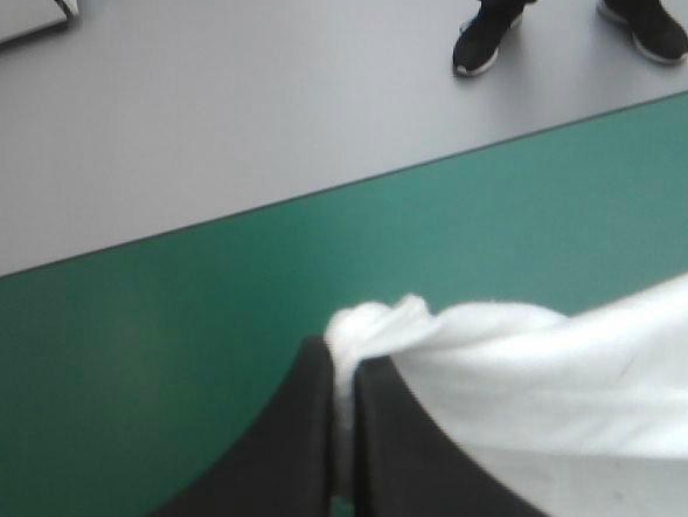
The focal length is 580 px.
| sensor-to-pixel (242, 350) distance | 0.366 m |
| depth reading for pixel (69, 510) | 0.340 m |
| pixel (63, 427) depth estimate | 0.362 m |
